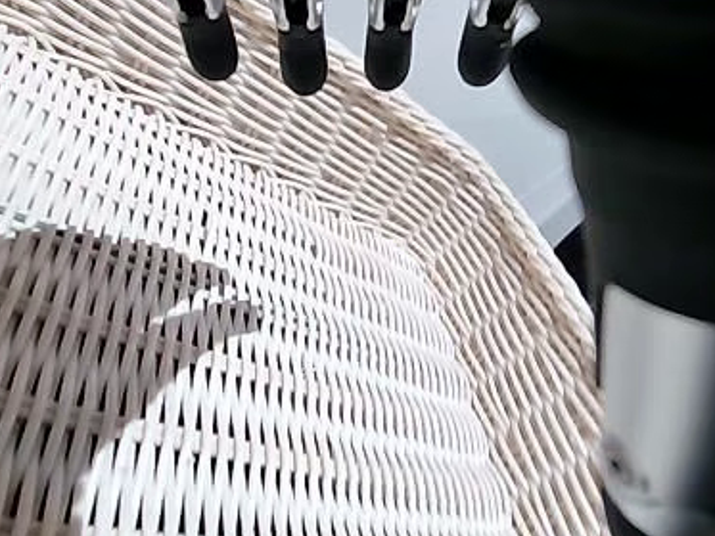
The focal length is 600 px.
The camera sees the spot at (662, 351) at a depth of 71 mm.
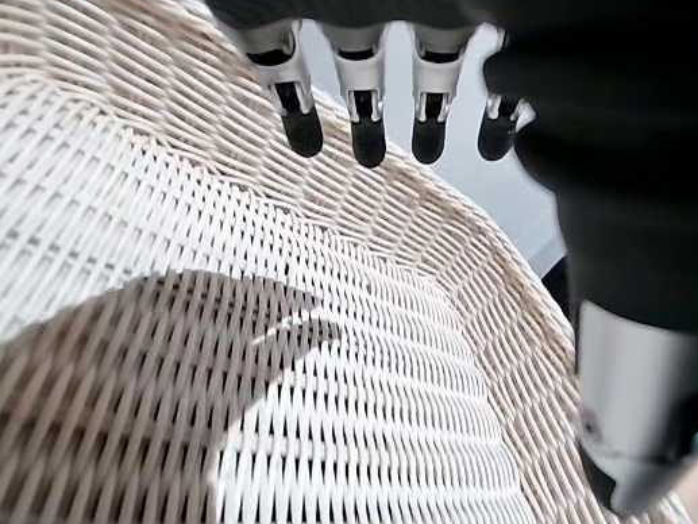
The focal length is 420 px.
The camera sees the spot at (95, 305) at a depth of 155 mm.
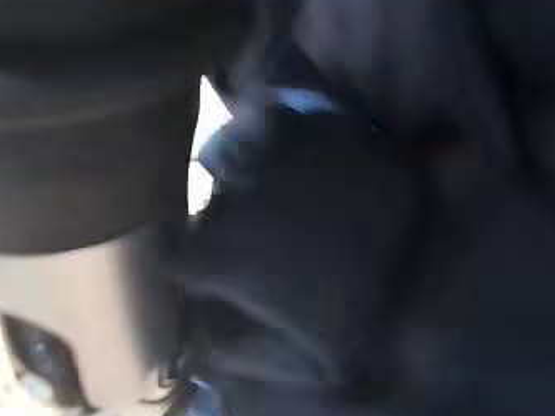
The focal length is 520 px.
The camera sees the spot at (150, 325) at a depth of 98 mm.
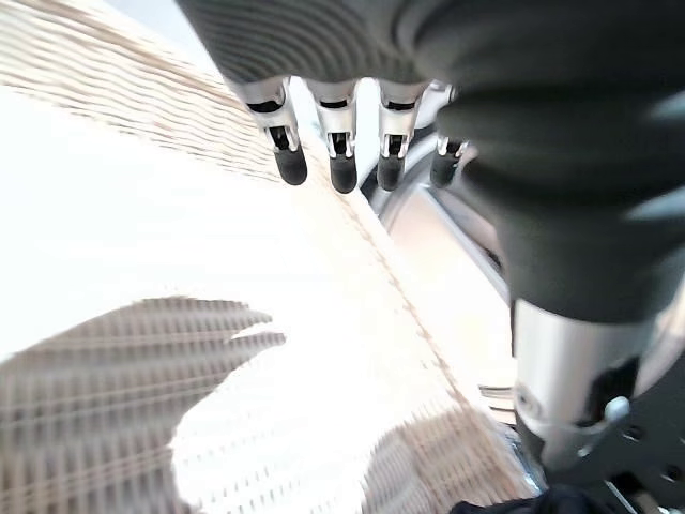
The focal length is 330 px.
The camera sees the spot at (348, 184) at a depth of 164 mm.
